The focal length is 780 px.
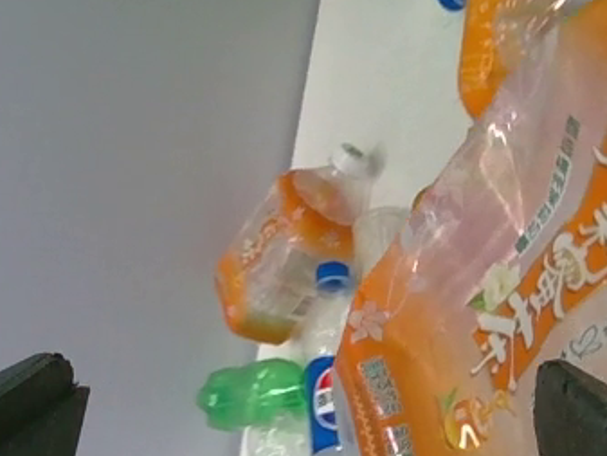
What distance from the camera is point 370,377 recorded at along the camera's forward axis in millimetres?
190

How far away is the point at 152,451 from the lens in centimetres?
75.5

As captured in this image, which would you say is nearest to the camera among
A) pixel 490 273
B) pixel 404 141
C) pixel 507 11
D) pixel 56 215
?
pixel 490 273

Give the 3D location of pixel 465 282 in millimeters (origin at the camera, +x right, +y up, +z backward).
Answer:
(38, -13, -181)

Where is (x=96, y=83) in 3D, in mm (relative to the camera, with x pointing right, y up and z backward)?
(-195, 135, -755)

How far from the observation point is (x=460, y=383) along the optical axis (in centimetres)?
16.8

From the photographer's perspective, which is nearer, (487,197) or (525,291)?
(525,291)

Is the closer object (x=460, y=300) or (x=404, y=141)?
(x=460, y=300)

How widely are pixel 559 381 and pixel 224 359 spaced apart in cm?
68.8

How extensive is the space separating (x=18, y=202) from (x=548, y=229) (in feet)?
2.07

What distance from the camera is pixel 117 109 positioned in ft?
2.50

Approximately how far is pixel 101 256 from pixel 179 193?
0.331ft

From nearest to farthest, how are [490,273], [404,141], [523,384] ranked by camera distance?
[523,384] < [490,273] < [404,141]

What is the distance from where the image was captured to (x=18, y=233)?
70.9cm

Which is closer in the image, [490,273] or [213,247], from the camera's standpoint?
[490,273]

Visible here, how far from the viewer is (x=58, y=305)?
722 millimetres

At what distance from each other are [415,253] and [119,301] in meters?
0.59

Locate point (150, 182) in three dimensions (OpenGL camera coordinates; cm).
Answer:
(-14.9, 4.3, -77.4)

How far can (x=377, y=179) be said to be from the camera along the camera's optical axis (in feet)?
2.26

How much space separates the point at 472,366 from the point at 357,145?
0.58 m

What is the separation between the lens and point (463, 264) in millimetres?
184

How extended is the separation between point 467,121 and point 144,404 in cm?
40.8

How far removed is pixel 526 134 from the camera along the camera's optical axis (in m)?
0.17
